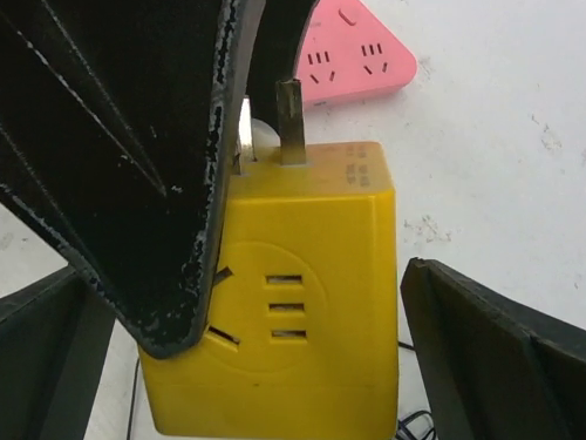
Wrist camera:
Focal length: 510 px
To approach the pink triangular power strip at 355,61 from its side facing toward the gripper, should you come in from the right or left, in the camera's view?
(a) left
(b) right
a
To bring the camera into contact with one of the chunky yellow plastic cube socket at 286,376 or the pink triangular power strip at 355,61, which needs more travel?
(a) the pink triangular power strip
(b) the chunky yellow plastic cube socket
a
